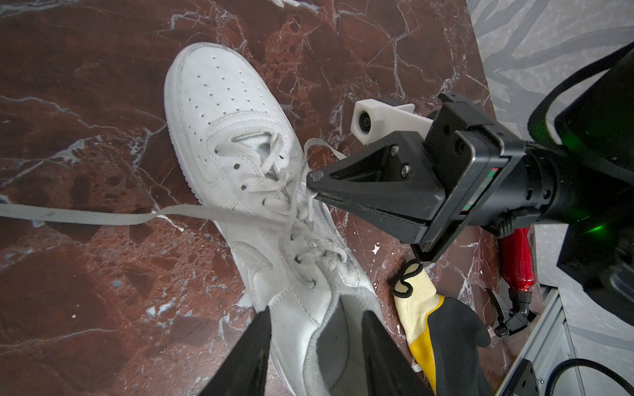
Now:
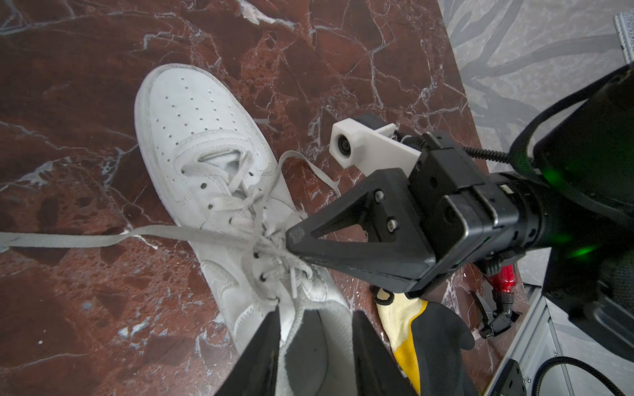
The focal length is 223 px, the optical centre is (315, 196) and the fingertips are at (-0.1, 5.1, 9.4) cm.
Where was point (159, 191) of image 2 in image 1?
[187, 173]
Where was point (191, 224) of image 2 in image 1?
[222, 205]
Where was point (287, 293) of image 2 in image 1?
[322, 276]
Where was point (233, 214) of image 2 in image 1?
[267, 195]
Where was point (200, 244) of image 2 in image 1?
[232, 225]
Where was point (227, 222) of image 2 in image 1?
[260, 204]
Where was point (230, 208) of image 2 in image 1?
[263, 189]
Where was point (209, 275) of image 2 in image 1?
[240, 257]
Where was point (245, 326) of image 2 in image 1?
[278, 308]
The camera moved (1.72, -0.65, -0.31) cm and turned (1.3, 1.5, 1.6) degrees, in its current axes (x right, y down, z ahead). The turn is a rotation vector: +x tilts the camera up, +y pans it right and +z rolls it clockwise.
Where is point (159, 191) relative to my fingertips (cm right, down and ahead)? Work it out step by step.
Same point in image 1: (187, 173)
Lens distortion: small
With the camera's turn undone = (187, 173) rotated by (-1.3, -1.5, -1.6) degrees = (179, 181)
Shift in x = 179 − 159 = 20 px
Pixels from centre = 179 − 315 = -136 px
Depth = (focal length × move right − pixels from centre × move ahead) / shift = (223 × 1.72 − (-136) × (-0.31)) / 20 = (383.56 − 42.16) / 20 = 341.4 / 20 = 17.1 cm
Right of the camera = (x − centre x) × depth / focal length = (159 − 315) × 17.1 / 223 = -12.0 cm
Down from the camera = (y − centre y) × depth / focal length = (191 − 196) × 17.1 / 223 = -0.4 cm
From the fingertips = (right, down, depth) − fingertips = (-12.0, -0.4, 17.1) − (-0.1, 5.1, 9.4) = (-11.9, -5.5, 7.7) cm
Would closing now pinch that exact spot? no
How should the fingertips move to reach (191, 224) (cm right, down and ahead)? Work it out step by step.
Same point in image 1: (222, 205)
Lens distortion: small
With the camera's turn undone = (222, 205) rotated by (-1.3, -1.5, -1.6) degrees = (215, 213)
Shift in x = 215 − 191 = 24 px
Pixels from centre = 215 − 315 = -100 px
Depth = (focal length × move right − pixels from centre × move ahead) / shift = (223 × 1.72 − (-100) × (-0.31)) / 24 = (383.56 − 31) / 24 = 352.56 / 24 = 14.7 cm
Right of the camera = (x − centre x) × depth / focal length = (191 − 315) × 14.7 / 223 = -8.2 cm
Down from the camera = (y − centre y) × depth / focal length = (224 − 196) × 14.7 / 223 = 1.8 cm
From the fingertips = (right, down, depth) − fingertips = (-8.2, 1.8, 14.7) − (-0.1, 5.1, 9.4) = (-8.1, -3.3, 5.3) cm
Would closing now pinch that exact spot? no
